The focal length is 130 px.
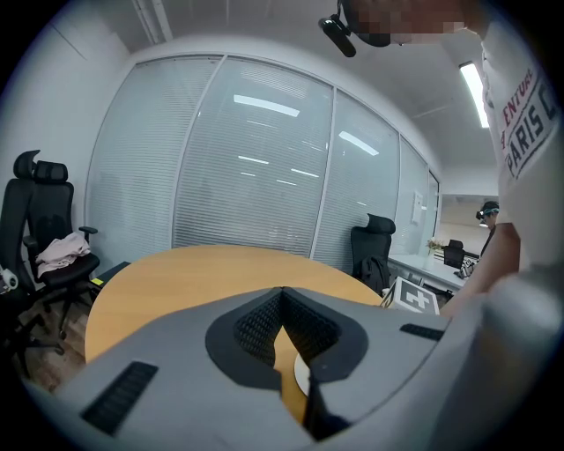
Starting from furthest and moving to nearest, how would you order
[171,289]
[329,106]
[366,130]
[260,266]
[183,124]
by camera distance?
[366,130]
[329,106]
[183,124]
[260,266]
[171,289]

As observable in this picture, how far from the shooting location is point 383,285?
0.849 m

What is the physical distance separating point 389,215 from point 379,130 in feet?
3.190

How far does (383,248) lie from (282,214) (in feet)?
3.359

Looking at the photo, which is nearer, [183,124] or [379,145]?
[183,124]

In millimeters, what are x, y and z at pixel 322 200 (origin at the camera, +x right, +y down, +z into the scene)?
(333, -184, 1019)

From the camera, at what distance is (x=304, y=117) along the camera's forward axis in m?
0.905

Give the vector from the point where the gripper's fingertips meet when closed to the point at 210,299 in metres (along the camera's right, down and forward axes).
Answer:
(-0.206, 0.159, 0.209)

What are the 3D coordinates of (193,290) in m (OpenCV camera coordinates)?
(-0.263, 0.201, 0.333)

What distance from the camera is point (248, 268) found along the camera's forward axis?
0.579 metres

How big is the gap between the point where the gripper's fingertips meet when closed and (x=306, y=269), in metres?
0.617

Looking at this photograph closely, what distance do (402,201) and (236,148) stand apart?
74.70 inches

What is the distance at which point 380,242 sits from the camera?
107.5 cm

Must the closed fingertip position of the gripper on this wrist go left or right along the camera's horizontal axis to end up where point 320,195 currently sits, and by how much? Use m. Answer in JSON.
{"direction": "right", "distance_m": 0.303}

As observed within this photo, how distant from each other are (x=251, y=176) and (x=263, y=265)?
0.596 m

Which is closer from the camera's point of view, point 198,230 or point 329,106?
point 198,230

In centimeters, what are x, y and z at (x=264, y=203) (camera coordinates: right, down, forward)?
(-11.3, -13.8, 92.4)

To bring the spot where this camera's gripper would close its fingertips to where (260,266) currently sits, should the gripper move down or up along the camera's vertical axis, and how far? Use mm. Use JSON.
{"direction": "down", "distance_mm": 155}

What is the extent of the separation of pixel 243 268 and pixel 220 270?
10.5cm

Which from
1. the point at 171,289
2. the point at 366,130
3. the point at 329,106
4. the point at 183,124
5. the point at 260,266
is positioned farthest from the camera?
the point at 366,130

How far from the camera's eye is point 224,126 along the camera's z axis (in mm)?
781

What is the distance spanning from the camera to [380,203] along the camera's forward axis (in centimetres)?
119.6

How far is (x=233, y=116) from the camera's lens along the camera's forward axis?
0.785 meters

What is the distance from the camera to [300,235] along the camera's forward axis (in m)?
1.018

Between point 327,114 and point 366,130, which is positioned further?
point 366,130

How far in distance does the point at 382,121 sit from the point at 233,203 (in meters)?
1.905

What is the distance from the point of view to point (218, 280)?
426 millimetres
